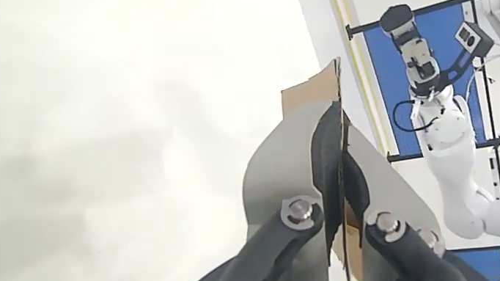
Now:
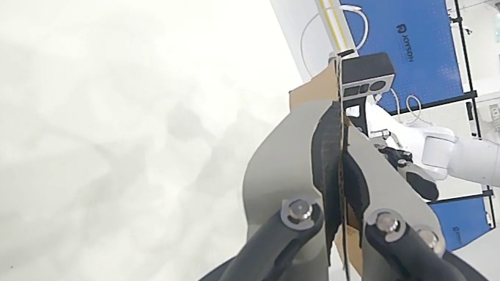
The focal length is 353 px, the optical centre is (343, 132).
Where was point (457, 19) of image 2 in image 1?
[480, 68]
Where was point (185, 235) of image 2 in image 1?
[227, 248]
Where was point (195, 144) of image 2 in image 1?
[241, 165]
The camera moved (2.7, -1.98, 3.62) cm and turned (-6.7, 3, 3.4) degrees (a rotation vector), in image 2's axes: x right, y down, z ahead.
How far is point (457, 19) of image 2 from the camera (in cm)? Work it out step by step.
In image 1: (480, 68)
Lens distortion: small
Corrected for the turn = (480, 68) rotated by (6.7, -3, -3.4) degrees = (458, 18)
Parallax in x = 458 - 457 = 1 px, too small to triangulate
Estimated depth ~ 325.1 cm
